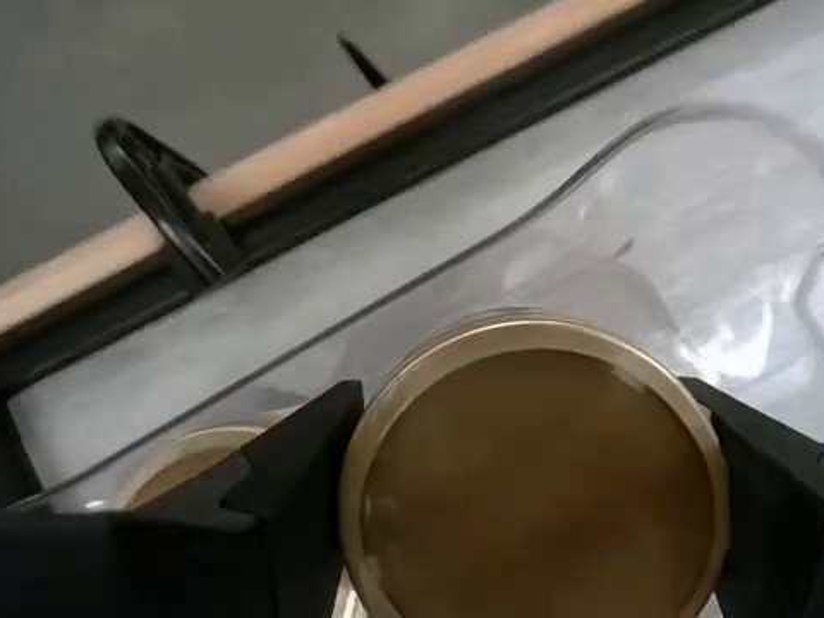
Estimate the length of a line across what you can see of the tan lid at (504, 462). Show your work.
True span ≈ 5.6 cm
Edge pixels: (345, 462), (725, 462)
Span in pixels = 725 - 345 = 380 px
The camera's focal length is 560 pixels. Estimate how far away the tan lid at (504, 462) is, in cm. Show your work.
Distance from the camera = focal length · true span / span in pixels = 560 · 5.6 / 380 = 8.3 cm
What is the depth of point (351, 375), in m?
0.230
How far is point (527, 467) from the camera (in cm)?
8.7
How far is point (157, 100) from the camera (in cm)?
26.3
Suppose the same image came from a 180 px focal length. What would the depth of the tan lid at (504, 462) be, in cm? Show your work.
Distance from the camera = focal length · true span / span in pixels = 180 · 5.6 / 380 = 2.7 cm
